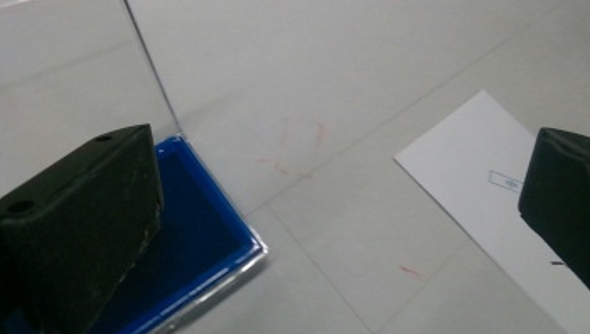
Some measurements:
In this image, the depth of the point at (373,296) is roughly 19 centimeters.
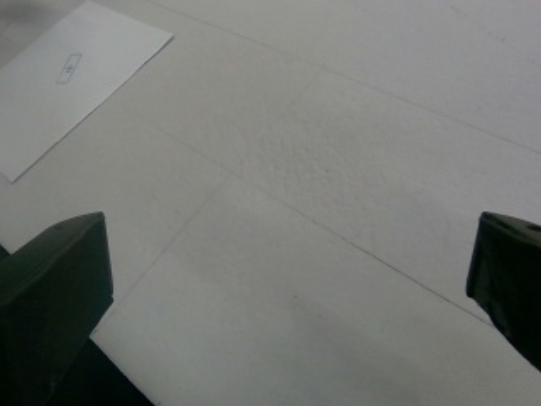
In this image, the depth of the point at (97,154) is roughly 22 centimeters.
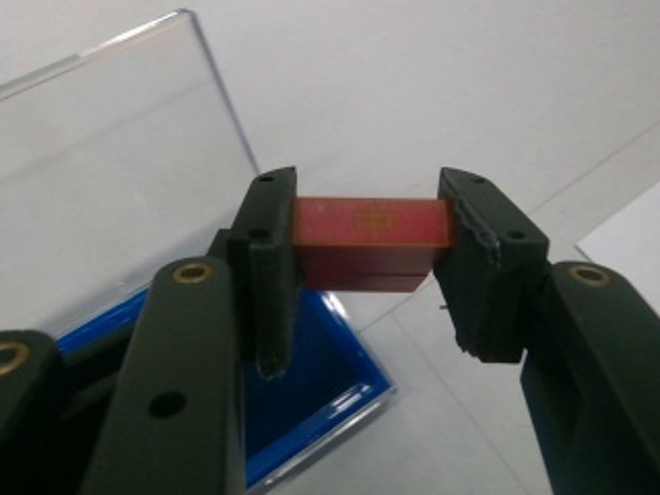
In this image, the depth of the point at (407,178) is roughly 21 centimeters.
